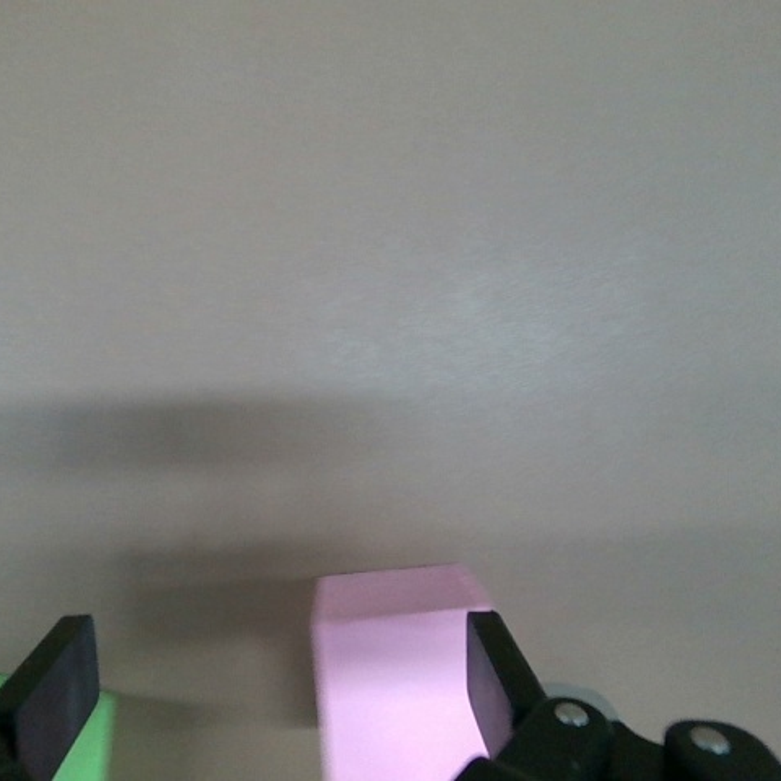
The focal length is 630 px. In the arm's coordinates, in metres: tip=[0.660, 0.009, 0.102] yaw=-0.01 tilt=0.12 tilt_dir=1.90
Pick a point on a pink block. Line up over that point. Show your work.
Pink block: at (394, 711)
Spot straight below the gripper: (307, 532)
Error right in the image ≈ 0.031 m
Error up in the image ≈ -0.050 m
Image right, in the arm's axes = (cos(yaw), sin(yaw)) = (cos(-0.01), sin(-0.01)) = (1.000, -0.010)
Image up, in the arm's axes = (-sin(yaw), cos(yaw)) = (0.010, 1.000)
Move = error right · image right + error up · image up = 0.031 · (1.000, -0.010) + (-0.050) · (0.010, 1.000) = (0.030, -0.050) m
New position = tip + move = (0.660, 0.009) + (0.030, -0.050) = (0.690, -0.041) m
Distance to move = √(0.030² + (-0.050)²) = 0.058 m
Lined up before moving (within 0.02 m)? 0.058 ≥ 0.02, so no
